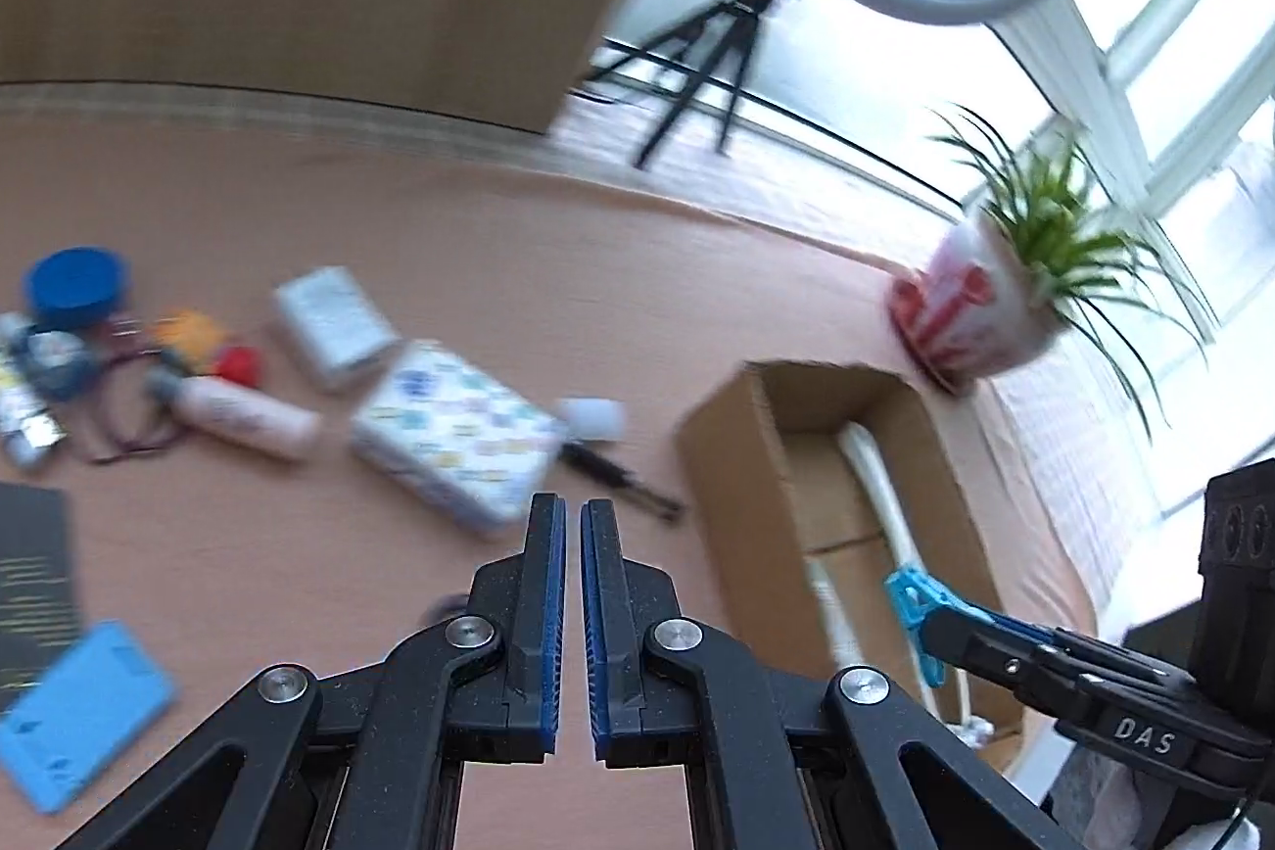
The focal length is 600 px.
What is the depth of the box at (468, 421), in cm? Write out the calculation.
Actual size ≈ 5.7 cm
Endpoints: (421, 496), (495, 380)
Apparent size = √((495 - 421)² + (496 - 380)²) = 138 px
Distance = focal length × actual size / apparent size = 600 × 5.7 / 138 = 24.8 cm
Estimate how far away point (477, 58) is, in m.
0.37
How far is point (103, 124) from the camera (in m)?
0.26
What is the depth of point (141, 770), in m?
0.12
